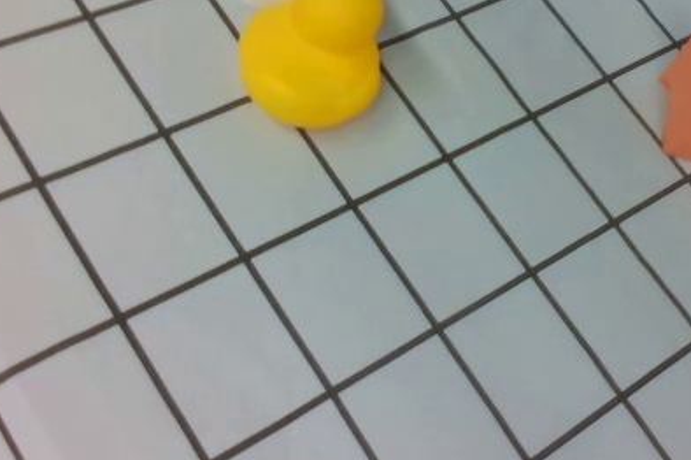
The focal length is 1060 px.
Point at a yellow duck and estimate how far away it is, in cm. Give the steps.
Position in the image: (307, 48)
Opposite edges: (241, 40), (376, 47)
Apparent span = sqrt((376 - 241)^2 + (47 - 40)^2) = 135 px
True span ≈ 4.3 cm
Depth = focal length * true span / apparent span = 1060 * 4.3 / 135 = 33.8 cm
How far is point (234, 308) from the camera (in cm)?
31.0
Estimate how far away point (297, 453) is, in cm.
29.5
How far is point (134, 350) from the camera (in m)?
0.295
